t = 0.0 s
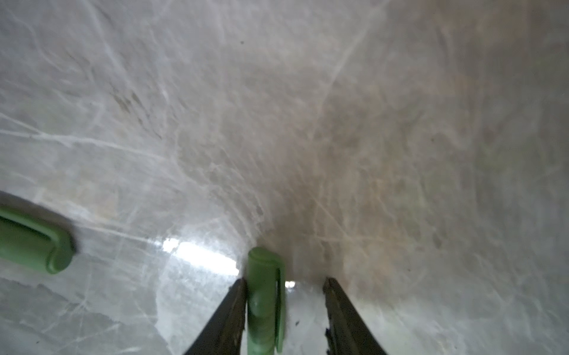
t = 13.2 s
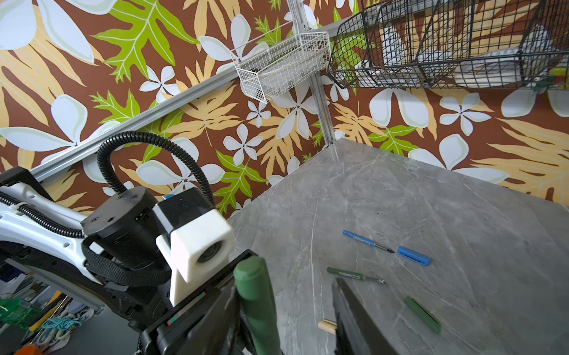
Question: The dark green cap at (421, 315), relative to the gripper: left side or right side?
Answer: Right

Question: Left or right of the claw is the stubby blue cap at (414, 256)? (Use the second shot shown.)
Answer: Right

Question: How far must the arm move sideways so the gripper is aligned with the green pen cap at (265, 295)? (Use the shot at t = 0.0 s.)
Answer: 0.9 centimetres to the left

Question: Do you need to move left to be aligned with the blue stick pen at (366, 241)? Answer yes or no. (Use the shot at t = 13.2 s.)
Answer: No

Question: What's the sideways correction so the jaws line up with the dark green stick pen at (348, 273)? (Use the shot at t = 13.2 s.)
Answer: 13.9 centimetres to the right

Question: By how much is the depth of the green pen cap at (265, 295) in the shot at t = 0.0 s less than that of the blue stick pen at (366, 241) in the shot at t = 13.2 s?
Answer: 38.4 centimetres

